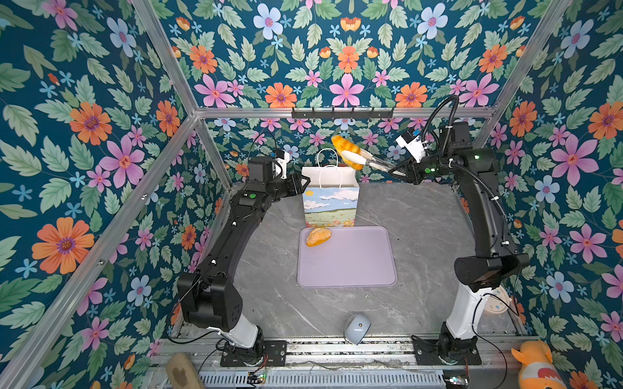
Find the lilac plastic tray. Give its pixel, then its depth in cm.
(348, 258), 98.6 cm
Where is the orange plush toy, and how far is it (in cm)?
(538, 371), 65.6 cm
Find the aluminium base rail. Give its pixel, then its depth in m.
(511, 352), 0.716 m
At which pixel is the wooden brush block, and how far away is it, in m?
(181, 372), 0.700 m
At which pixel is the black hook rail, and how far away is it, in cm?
(333, 114), 93.9 cm
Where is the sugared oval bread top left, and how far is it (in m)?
(316, 237), 0.978 m
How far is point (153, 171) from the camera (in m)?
0.730
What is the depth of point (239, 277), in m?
0.925
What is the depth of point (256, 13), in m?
0.708
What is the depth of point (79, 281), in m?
0.512
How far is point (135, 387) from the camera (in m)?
0.698
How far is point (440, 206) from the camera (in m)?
1.141
